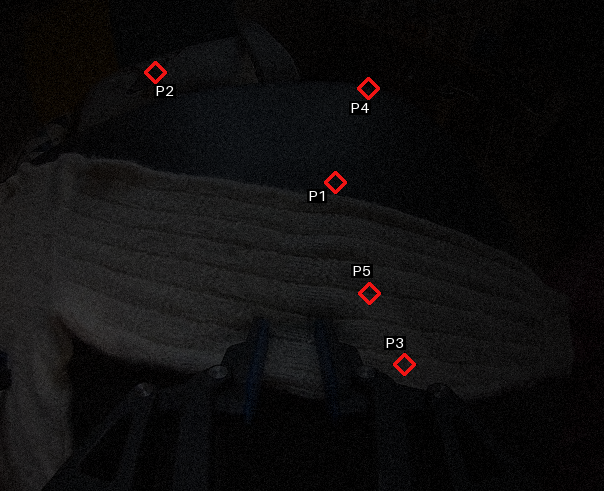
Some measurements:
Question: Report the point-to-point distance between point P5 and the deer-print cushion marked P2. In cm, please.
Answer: Looks like 65.9 centimeters.

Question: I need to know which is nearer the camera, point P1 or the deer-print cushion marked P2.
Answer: Point P1, I think.

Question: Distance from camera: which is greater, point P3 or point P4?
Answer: Point P4 is the farther one.

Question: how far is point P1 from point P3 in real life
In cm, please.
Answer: That's roughly 13.0 centimeters.

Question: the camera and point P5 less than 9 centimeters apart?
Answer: No.

